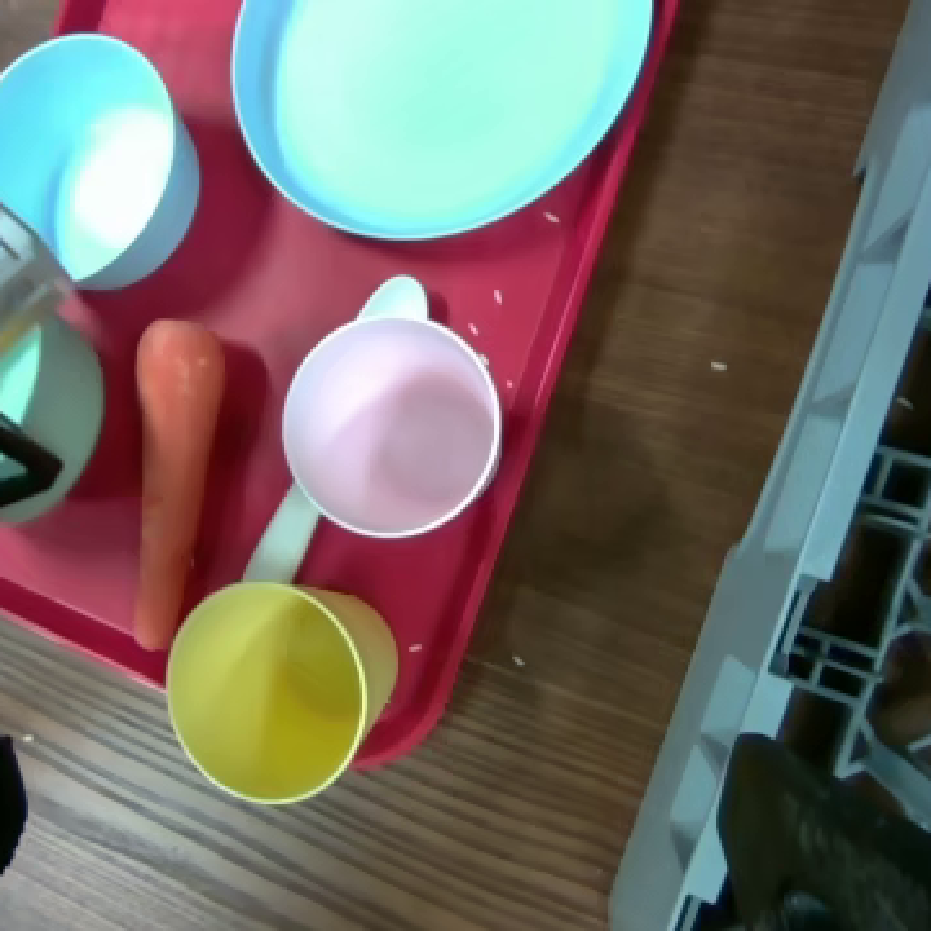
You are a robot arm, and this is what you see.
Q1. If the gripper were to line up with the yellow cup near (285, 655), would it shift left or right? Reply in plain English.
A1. To grasp the yellow cup near (285, 655), the jaws have to slide left.

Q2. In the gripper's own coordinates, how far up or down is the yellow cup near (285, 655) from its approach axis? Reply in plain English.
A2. The up/down offset of the yellow cup near (285, 655) from the tool axis, in the gripper's frame, is 15.0 centimeters down.

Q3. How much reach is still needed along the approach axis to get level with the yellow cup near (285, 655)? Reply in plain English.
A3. In the gripper's forward direction, the gap from the tips to the yellow cup near (285, 655) measures 21.7 centimeters.

